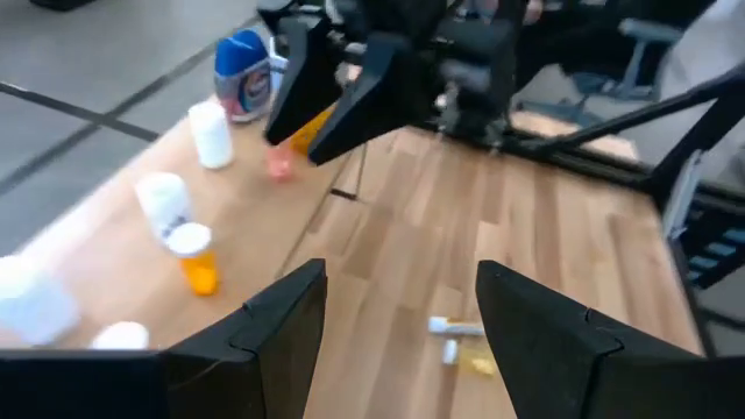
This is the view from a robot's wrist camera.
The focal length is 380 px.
Query: If I push the white jar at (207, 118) from its left side, will it move toward the centre or away from the centre of the photo?
Result: Toward the centre
Query: From the wrist camera's view, which side of the white cap at (190, 239) faces toward the gripper: left or right?
Result: Right
